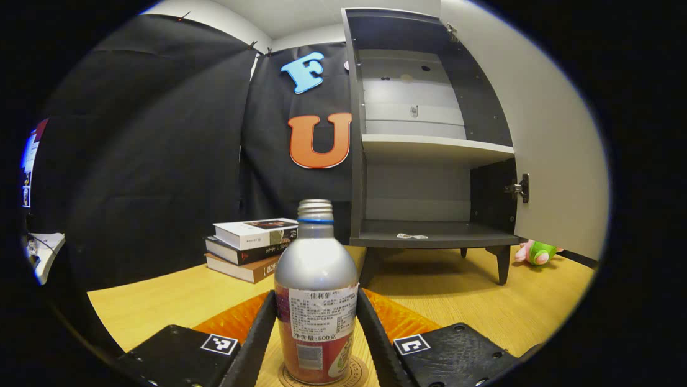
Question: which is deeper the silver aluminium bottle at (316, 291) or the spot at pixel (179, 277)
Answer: spot at pixel (179, 277)

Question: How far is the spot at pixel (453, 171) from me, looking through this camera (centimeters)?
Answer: 53.2

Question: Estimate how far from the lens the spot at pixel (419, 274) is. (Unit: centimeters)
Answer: 42.8

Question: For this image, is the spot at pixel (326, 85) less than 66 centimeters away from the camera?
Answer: No.

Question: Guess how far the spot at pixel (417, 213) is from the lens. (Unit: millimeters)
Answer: 558

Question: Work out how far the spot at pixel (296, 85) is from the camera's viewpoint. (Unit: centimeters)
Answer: 87.3

